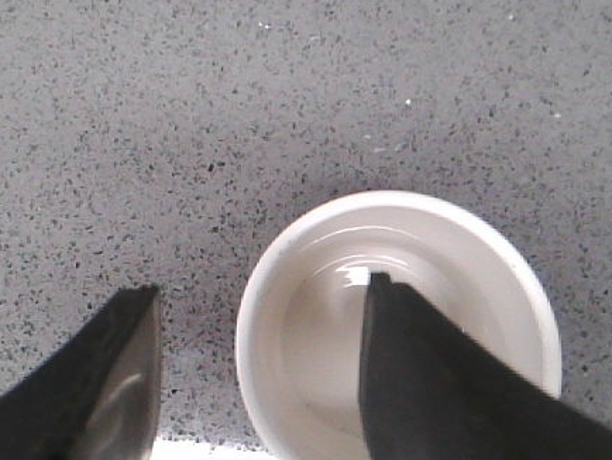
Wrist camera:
> What depth would a depth sensor at the camera report for point (430, 305)?
A: 199 mm
B: 110 mm
C: 357 mm
D: 61 mm
B
> camera to point (184, 167) distance pls
A: 1380 mm
B: 312 mm
C: 656 mm
B
> Report the depth value at point (530, 40).
A: 167 mm
B: 46 mm
C: 88 mm
D: 318 mm
D
> How much distance separates the camera from point (594, 237)?
A: 188 mm
B: 304 mm
B
> Give me the depth of point (59, 264).
A: 142 mm
B: 1427 mm
C: 661 mm
D: 306 mm
D
> I'm checking: point (40, 96) further than 160 mm from the camera?
A: Yes
B: No
A
> Is point (229, 86) less than 700 mm away from where the picture was taken?
A: Yes
B: No
A
